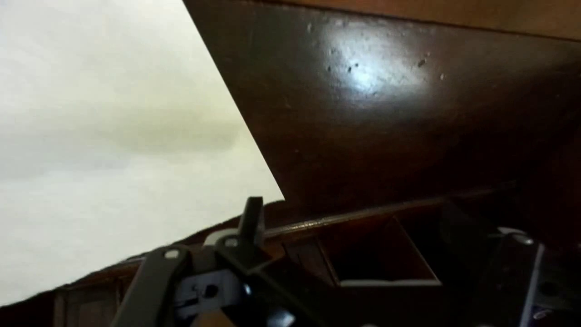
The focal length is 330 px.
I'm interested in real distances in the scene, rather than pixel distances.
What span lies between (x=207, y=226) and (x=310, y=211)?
0.108 m

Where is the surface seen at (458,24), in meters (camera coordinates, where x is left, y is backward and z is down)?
(-0.111, -0.224, -0.094)

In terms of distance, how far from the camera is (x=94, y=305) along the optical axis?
27.8 centimetres

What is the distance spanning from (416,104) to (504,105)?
11.9 cm

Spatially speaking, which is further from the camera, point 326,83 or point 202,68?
point 326,83

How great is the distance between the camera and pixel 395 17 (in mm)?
202

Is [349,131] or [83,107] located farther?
[349,131]

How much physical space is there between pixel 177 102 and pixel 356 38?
11.3cm

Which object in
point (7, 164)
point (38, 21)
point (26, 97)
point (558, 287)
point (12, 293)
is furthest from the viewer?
point (12, 293)

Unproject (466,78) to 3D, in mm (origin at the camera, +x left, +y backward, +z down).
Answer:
(-143, -275, -71)

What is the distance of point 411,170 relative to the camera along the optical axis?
362 millimetres

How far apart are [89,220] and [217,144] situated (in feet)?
0.346

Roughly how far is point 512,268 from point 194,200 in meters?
0.217

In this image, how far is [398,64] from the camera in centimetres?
23.3

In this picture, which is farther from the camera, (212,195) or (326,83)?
(212,195)

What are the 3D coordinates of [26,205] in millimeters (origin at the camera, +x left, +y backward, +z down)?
(163, -204, 25)

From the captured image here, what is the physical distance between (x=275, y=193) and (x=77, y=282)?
17.8 cm

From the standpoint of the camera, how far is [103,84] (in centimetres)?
16.6

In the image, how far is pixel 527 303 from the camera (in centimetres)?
8.0

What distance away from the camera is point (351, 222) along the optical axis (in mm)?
394

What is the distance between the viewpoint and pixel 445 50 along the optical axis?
24.0cm

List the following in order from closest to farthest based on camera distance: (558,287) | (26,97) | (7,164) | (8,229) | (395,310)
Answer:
(395,310) < (558,287) < (26,97) < (7,164) < (8,229)

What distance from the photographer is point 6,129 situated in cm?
16.5
